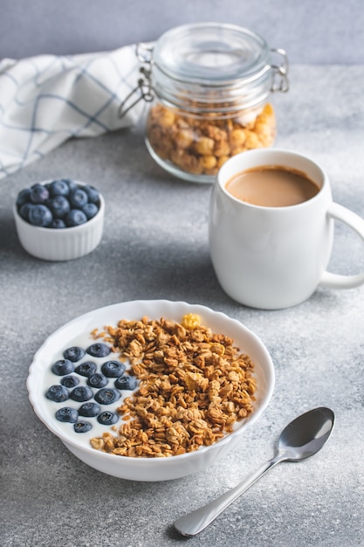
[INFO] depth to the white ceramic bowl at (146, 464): 76.2 cm.
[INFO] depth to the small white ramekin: 95.2 cm.
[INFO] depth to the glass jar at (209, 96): 100.0 cm.
